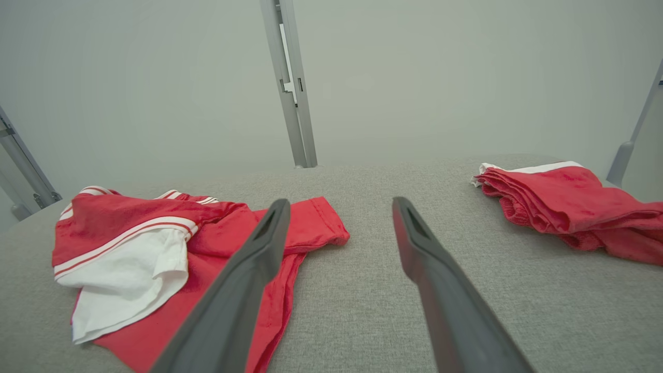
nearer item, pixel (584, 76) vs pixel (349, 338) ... pixel (349, 338)
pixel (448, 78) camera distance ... 67.2 cm
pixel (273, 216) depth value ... 9.7 cm
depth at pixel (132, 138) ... 83.1 cm
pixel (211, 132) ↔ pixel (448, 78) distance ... 71.3 cm
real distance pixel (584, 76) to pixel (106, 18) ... 129.7 cm
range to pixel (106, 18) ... 65.9 cm
